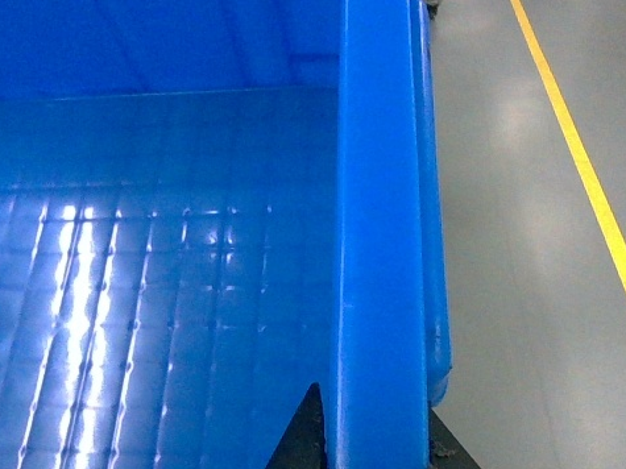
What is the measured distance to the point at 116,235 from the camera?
293 mm

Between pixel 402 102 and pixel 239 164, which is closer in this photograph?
pixel 402 102

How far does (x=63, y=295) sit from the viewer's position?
277 mm

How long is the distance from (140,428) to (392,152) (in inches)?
7.81

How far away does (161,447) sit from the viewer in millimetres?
235

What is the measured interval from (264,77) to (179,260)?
117mm

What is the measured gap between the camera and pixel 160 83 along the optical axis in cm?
32.4

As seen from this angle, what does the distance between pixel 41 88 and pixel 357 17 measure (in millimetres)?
281

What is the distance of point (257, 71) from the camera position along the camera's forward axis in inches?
12.24

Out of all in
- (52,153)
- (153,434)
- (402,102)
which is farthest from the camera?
(52,153)

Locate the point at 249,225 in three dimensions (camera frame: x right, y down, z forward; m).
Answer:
(-0.034, -0.004, 0.286)

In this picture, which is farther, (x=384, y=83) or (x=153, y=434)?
(x=153, y=434)

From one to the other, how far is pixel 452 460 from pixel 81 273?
0.825ft

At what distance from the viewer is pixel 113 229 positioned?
11.60 inches

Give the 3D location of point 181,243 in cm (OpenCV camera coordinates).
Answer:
(-7.1, 0.5, 28.6)

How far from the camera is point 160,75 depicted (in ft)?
1.05

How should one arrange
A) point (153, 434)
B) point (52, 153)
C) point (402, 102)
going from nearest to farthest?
1. point (402, 102)
2. point (153, 434)
3. point (52, 153)

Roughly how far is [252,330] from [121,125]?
0.16 m

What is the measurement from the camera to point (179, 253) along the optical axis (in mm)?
283

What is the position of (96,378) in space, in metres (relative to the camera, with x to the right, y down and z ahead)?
(-0.106, 0.071, 0.255)

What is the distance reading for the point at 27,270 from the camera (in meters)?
0.29

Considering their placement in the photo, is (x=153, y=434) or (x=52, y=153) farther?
(x=52, y=153)

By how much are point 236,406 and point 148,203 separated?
0.418ft
